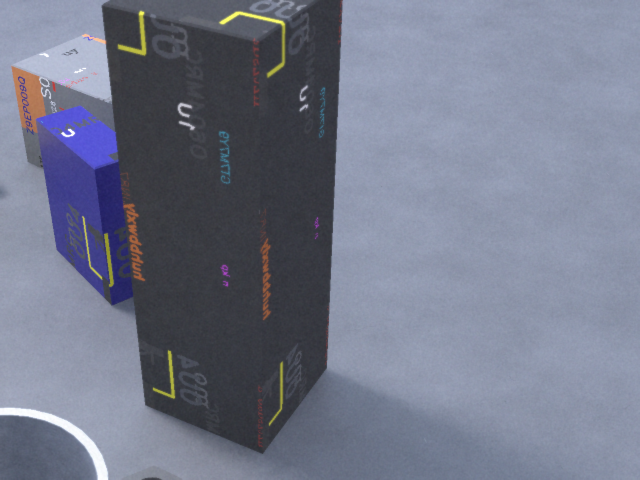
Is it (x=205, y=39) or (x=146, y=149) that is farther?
(x=146, y=149)

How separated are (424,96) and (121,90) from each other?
418 mm

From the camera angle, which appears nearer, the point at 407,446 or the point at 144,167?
the point at 144,167

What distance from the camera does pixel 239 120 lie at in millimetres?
335

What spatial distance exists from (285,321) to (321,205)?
0.053 metres

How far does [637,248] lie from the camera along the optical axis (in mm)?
573

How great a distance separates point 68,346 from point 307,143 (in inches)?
7.55

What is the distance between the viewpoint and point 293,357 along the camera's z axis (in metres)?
0.428

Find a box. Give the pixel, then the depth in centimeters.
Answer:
(228, 201), 35.7 centimeters

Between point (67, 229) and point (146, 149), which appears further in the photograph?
point (67, 229)

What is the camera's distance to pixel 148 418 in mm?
445

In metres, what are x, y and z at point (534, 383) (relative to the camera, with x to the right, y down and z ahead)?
(0.108, 0.072, 0.472)

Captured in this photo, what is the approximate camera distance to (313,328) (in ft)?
1.449

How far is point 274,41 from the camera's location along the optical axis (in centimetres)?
32.4

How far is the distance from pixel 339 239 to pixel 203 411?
0.174m

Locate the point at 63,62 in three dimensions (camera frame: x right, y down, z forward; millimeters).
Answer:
(-164, -113, 600)

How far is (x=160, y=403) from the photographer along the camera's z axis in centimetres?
44.4

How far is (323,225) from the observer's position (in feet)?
1.363
